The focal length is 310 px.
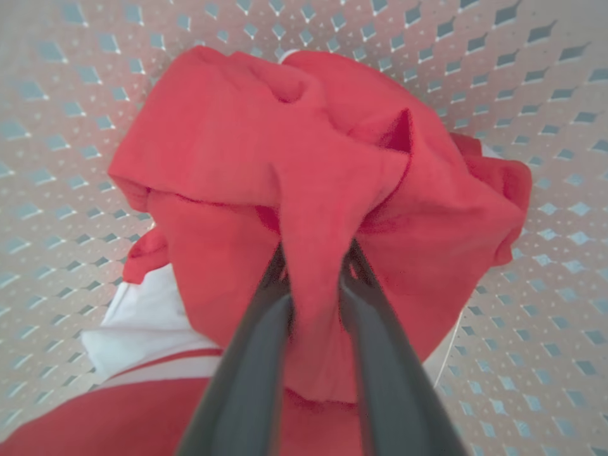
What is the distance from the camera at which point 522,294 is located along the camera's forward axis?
0.448 ft

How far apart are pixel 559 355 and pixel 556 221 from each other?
5.5 centimetres

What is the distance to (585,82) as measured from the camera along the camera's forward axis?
9.1cm

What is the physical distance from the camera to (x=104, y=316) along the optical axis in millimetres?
165

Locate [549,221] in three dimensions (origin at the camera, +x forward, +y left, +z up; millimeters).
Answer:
(128, -109, 3)

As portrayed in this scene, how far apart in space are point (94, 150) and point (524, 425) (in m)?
0.208

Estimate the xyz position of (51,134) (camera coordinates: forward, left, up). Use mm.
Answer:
(107, 85, 32)

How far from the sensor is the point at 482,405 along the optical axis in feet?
0.468

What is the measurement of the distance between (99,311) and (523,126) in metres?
0.218

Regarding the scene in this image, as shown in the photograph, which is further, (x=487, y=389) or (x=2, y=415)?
(x=487, y=389)

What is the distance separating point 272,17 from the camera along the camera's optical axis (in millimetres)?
122

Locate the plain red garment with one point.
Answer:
(277, 139)

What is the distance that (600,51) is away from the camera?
0.080m

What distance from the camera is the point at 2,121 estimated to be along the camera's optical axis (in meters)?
0.091

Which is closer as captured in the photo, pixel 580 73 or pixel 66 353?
pixel 580 73

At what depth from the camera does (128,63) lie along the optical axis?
116mm

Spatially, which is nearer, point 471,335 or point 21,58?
point 21,58

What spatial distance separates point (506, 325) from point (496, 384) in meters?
0.028
